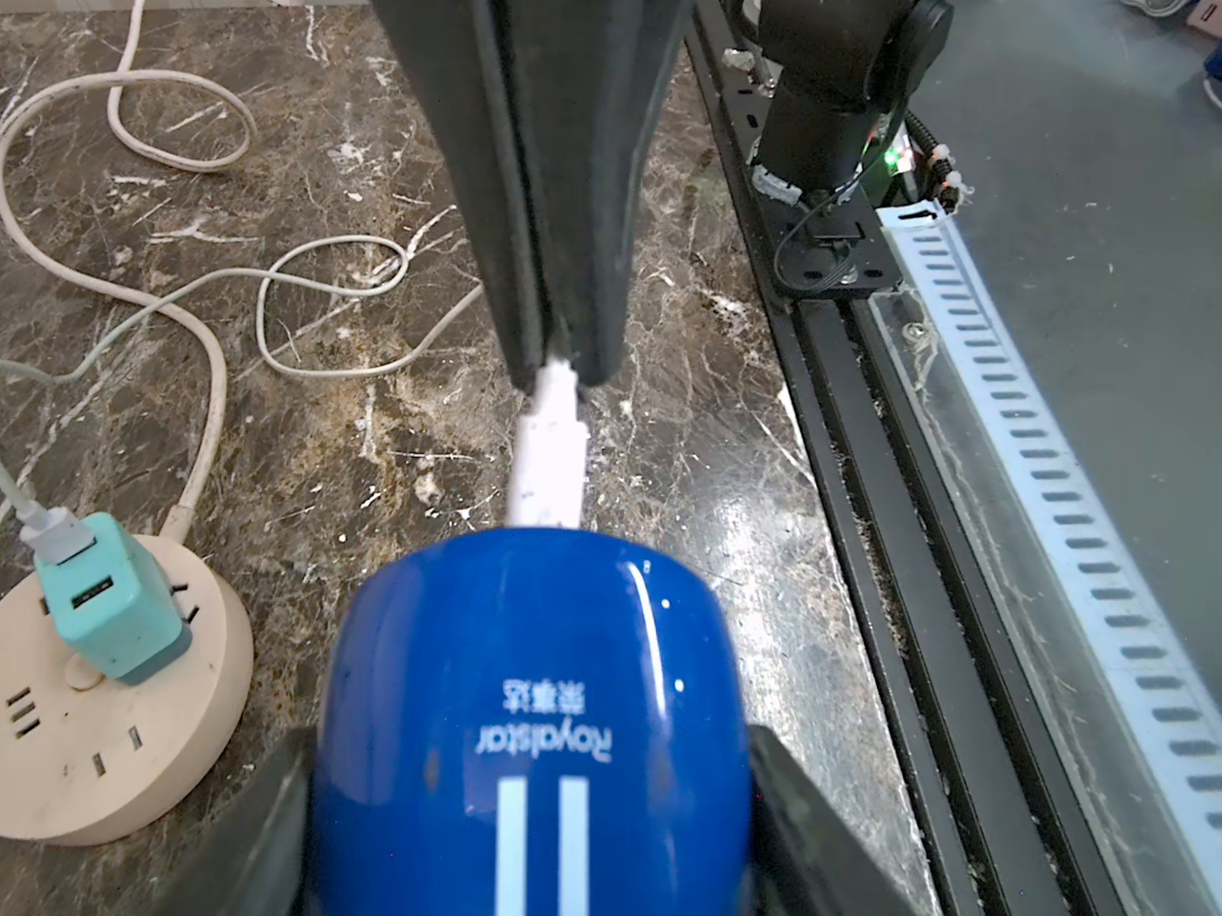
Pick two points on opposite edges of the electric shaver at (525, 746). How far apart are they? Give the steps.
Physical size ≈ 5.4 cm
Opposite edges: (317, 746), (748, 746)
Apparent size = 748 - 317 = 431 px
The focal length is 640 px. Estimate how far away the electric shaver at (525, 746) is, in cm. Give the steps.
Depth = focal length × physical size / apparent size = 640 × 5.4 / 431 = 8.0 cm
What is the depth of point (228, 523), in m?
0.302
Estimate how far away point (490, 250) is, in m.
0.086
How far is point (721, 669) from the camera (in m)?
0.082
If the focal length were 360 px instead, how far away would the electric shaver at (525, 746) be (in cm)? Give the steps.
Depth = focal length × physical size / apparent size = 360 × 5.4 / 431 = 4.5 cm
